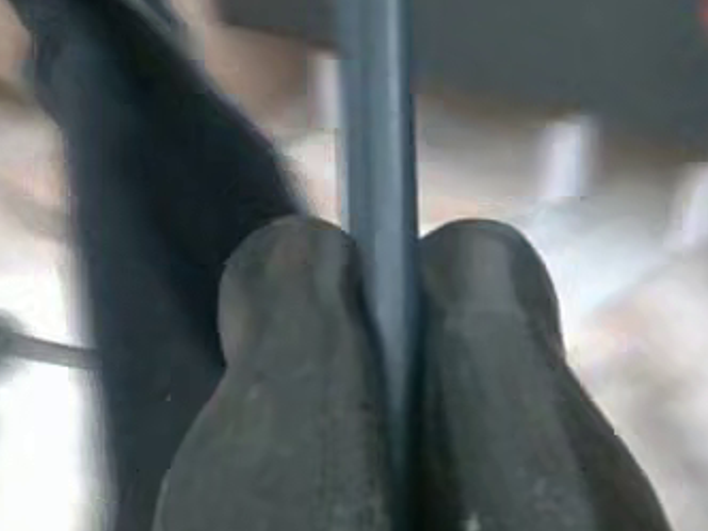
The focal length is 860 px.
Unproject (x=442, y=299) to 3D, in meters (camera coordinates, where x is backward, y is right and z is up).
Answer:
(-0.082, 0.008, -0.003)

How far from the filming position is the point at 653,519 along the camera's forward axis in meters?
0.07

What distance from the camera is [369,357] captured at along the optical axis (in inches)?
2.85

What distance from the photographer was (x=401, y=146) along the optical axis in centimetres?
8.6

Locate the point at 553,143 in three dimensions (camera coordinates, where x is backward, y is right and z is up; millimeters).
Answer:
(-1144, 265, 163)

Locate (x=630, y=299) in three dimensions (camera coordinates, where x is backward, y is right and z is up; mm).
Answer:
(-1033, 329, -40)

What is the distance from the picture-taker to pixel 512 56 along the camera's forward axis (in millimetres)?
992

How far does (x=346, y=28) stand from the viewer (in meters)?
0.09

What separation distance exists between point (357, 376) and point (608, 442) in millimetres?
21

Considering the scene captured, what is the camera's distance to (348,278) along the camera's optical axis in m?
0.08

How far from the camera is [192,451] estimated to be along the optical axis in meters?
0.07

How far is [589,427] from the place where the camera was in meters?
0.07

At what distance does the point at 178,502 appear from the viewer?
2.58 inches
